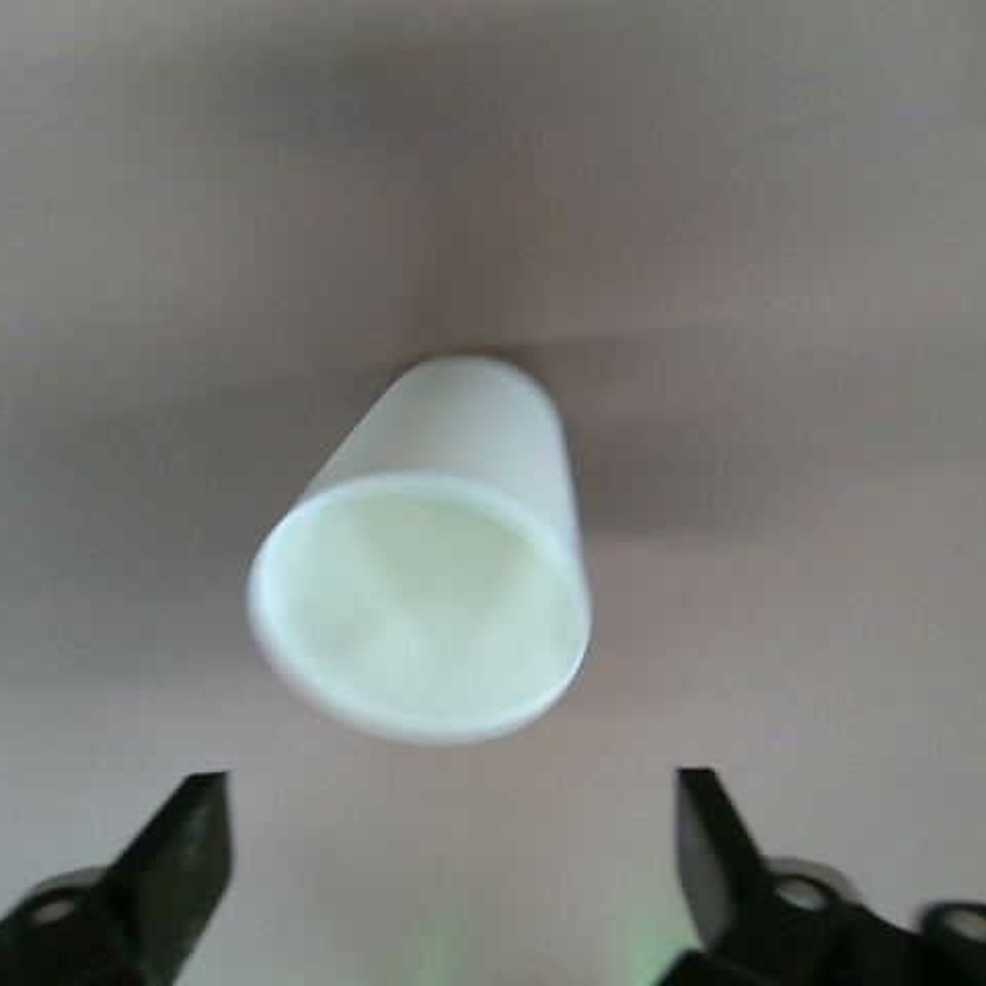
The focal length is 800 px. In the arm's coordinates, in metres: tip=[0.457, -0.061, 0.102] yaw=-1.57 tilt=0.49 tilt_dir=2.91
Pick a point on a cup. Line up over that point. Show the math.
Cup: at (440, 652)
Where the gripper would land: (477, 661)
Offset right in the picture ≈ -0.010 m
Offset up in the picture ≈ -0.002 m
Picture right, in the arm's axes = (cos(yaw), sin(yaw)) = (cos(-1.57), sin(-1.57)) = (0.001, -1.000)
Picture up, in the arm's axes = (-sin(yaw), cos(yaw)) = (1.000, 0.001)
Move = offset right × picture right + offset up × picture up = -0.010 × (0.001, -1.000) + (-0.002) × (1.000, 0.001) = (-0.002, 0.010) m
Goal = tip + move = (0.457, -0.061) + (-0.002, 0.010) = (0.455, -0.051) m
Length of the move = √((-0.002)² + 0.010²) = 0.010 m
Lined up already (within 0.02 m)? 0.010 < 0.02, so yes
